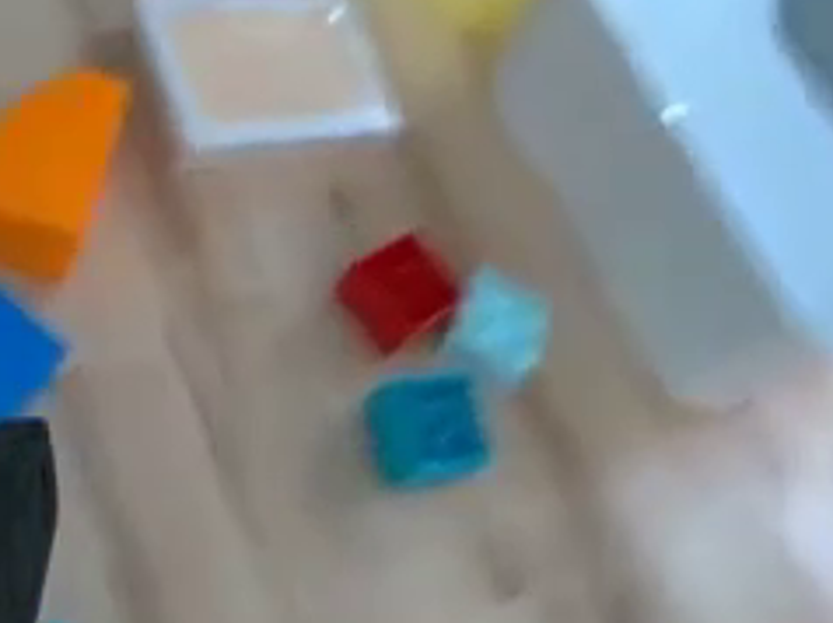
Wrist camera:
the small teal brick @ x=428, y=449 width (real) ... 4cm
